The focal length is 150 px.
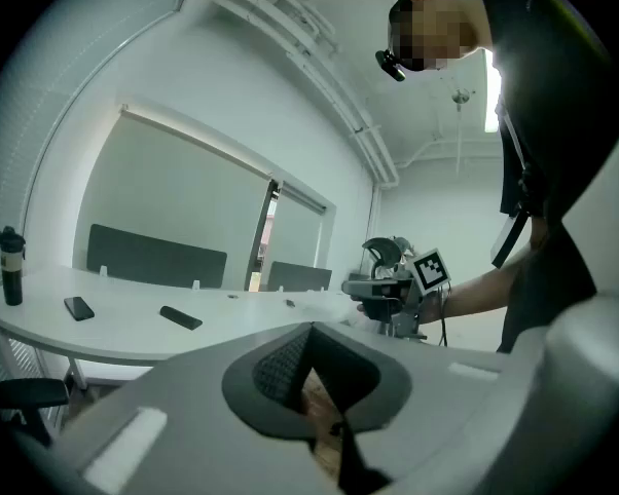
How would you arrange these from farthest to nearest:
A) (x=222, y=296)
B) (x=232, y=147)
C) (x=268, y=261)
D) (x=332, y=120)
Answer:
(x=332, y=120)
(x=268, y=261)
(x=232, y=147)
(x=222, y=296)

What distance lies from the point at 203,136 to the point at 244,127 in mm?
306

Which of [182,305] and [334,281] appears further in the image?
[334,281]

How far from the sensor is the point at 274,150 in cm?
116.0

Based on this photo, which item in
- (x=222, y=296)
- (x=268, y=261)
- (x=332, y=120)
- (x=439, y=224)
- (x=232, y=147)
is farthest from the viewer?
(x=439, y=224)

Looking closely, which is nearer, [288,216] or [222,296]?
[222,296]

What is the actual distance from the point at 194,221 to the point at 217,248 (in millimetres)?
250

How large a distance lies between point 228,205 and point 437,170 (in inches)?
132.30

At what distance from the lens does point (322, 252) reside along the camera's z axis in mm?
1835

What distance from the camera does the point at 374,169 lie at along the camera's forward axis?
244.4 centimetres

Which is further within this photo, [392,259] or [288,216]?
[288,216]

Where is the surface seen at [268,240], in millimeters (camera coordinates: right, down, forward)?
(-378, -63, 1421)

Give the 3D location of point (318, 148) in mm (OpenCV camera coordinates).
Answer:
(91, -1108, 1557)

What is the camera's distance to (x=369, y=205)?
2.629m

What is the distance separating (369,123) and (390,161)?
0.824 metres

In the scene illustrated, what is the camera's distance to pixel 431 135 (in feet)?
6.360

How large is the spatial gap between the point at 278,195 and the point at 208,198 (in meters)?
0.658

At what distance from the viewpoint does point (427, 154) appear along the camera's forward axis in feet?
7.270

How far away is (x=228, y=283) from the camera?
113.3 centimetres

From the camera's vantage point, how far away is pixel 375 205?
8.823 ft

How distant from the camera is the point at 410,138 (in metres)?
2.170

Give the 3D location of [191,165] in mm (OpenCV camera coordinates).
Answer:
(-815, -564, 858)

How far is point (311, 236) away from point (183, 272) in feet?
4.375
